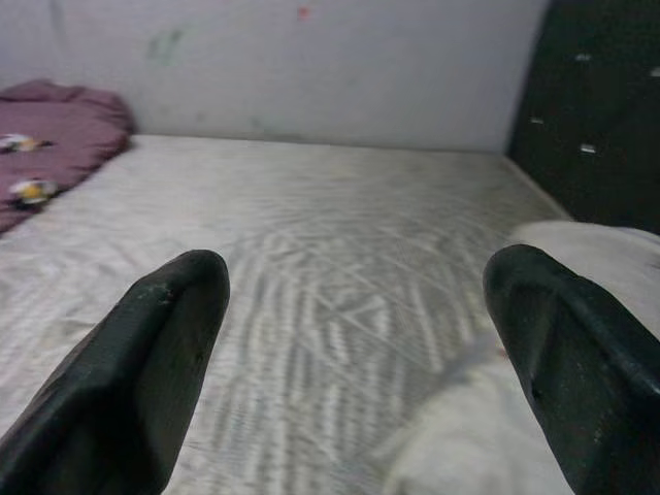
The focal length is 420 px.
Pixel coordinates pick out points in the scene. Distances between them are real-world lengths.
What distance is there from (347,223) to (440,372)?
0.438 m

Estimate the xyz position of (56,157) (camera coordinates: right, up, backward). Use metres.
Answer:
(-0.727, 0.232, -1.097)

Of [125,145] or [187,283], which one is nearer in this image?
[187,283]

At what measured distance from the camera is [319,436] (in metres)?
0.494

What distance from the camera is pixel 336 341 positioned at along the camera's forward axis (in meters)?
0.629

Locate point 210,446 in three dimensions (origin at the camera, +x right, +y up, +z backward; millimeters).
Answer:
(-139, -227, -475)

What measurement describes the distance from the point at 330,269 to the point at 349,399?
294 mm

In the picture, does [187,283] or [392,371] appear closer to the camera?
[187,283]

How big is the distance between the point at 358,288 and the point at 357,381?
20.8 cm

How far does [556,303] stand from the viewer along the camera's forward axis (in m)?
0.073

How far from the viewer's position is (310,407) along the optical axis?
0.527 m

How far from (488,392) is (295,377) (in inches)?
10.11

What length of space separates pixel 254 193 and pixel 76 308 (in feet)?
1.631

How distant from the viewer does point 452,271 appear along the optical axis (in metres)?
0.811

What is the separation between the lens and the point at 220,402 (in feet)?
1.721

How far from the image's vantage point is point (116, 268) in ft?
2.478

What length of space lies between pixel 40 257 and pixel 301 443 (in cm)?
62.3

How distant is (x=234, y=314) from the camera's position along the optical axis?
66.7 centimetres

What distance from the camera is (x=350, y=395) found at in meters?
0.547

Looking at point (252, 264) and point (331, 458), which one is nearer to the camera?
point (331, 458)

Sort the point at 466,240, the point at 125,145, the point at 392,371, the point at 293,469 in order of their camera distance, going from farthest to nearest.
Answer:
the point at 125,145 → the point at 466,240 → the point at 392,371 → the point at 293,469

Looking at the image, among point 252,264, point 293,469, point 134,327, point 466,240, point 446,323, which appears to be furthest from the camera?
point 466,240

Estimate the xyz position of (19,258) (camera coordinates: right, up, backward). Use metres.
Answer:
(-0.582, -0.023, -0.774)
